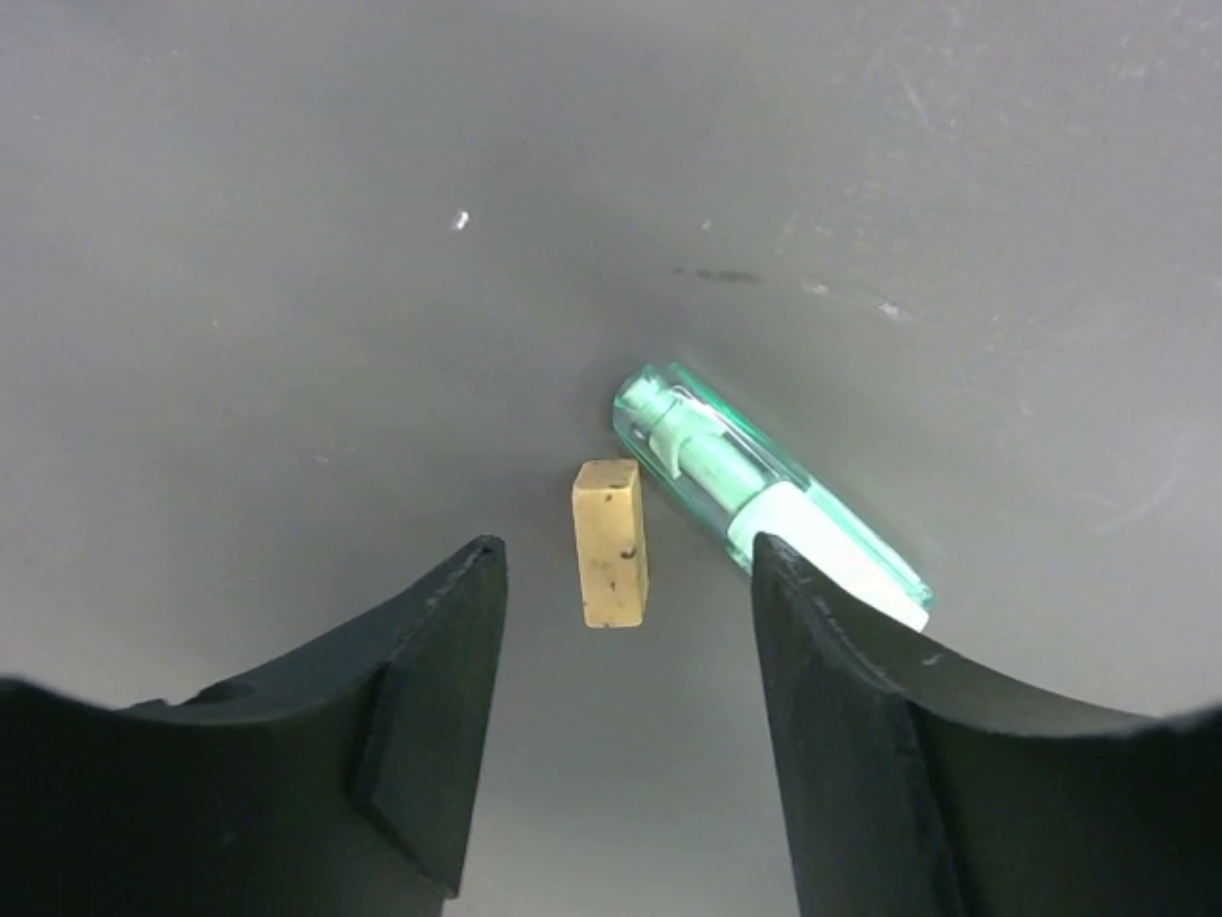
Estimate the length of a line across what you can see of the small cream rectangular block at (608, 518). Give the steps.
Actual span ≈ 3.7 cm
Opposite edges: (604, 460), (616, 626)
Span in the image = √((616 - 604)² + (626 - 460)²) = 166 px
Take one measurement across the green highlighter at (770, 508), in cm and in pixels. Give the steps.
Actual span ≈ 2.5 cm
Opposite edges: (730, 555), (804, 470)
Span in the image = √((804 - 730)² + (555 - 470)²) = 113 px
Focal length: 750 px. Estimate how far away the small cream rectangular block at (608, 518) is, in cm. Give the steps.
Distance from the camera = focal length · actual span / span in the image = 750 · 3.7 / 166 = 16.7 cm
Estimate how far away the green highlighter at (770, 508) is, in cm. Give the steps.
Distance from the camera = focal length · actual span / span in the image = 750 · 2.5 / 113 = 16.6 cm
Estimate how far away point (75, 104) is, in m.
0.165
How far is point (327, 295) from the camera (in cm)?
17.2
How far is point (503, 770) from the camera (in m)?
0.206
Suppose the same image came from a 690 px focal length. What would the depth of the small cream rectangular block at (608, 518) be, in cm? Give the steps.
Distance from the camera = focal length · actual span / span in the image = 690 · 3.7 / 166 = 15.4 cm
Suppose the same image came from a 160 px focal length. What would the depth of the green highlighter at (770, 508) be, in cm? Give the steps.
Distance from the camera = focal length · actual span / span in the image = 160 · 2.5 / 113 = 3.5 cm
